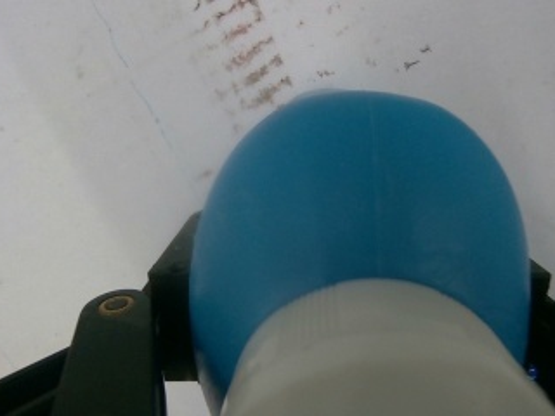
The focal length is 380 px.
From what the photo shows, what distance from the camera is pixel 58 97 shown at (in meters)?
0.206

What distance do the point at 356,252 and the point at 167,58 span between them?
0.556ft

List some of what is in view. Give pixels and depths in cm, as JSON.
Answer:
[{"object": "bottle", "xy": [368, 215], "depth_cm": 7.0}]

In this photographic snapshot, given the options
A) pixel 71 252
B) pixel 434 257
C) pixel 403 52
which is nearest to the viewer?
pixel 434 257

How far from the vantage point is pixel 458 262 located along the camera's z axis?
70mm

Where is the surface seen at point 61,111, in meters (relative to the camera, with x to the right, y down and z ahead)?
(-0.117, -0.052, 0.208)

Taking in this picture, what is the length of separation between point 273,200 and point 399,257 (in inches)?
1.03

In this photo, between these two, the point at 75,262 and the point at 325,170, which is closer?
the point at 325,170

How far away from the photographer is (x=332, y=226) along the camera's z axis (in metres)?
0.070

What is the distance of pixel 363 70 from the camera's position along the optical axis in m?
0.192

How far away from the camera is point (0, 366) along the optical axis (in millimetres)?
261

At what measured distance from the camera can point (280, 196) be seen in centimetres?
7.3

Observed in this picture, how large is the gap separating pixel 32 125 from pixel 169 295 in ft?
0.599

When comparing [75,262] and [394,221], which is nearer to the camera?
[394,221]

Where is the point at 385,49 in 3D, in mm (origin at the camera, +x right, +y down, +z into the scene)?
(55, -81, 189)

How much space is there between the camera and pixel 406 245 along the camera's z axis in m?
0.069

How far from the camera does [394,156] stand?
7.4 cm

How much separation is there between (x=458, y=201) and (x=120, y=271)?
21.1cm
